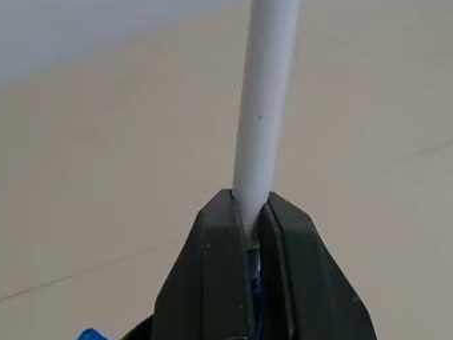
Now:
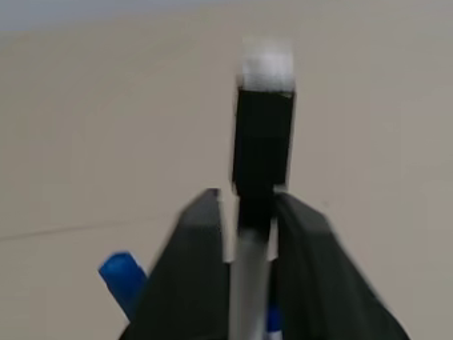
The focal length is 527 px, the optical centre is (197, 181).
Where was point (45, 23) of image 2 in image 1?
[3, 80]
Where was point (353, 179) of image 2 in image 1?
[305, 181]
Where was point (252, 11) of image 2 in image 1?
[195, 32]
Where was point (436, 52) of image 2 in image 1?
[366, 43]
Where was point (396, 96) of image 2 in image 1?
[335, 93]
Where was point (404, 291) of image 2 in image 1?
[360, 279]
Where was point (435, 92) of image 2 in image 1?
[369, 83]
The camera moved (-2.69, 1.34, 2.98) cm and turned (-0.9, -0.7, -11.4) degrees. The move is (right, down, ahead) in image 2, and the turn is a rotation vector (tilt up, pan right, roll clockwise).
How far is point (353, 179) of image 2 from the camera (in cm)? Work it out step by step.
Same point in image 1: (305, 181)
Lens distortion: small
Without the rotation = (305, 181) rotated by (0.9, 0.7, 11.4) degrees = (310, 195)
Shift in x = 310 − 353 = -43 px
Pixels from centre = 310 − 197 = 113 px
Depth = (focal length × move right − pixels from centre × move ahead) / shift = (527 × (-2.69) − 113 × 2.98) / (-43) = (-1417.63 − 336.74) / (-43) = -1754.37 / (-43) = 40.8 cm
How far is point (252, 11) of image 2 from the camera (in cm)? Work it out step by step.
Same point in image 1: (195, 32)
Lens distortion: small
Without the rotation = (195, 32) rotated by (0.9, 0.7, 11.4) degrees = (232, 26)
Shift in x = 232 − 252 = -20 px
Pixels from centre = 232 − 197 = 35 px
Depth = (focal length × move right − pixels from centre × move ahead) / shift = (527 × (-2.69) − 35 × 2.98) / (-20) = (-1417.63 − 104.3) / (-20) = -1521.93 / (-20) = 76.1 cm
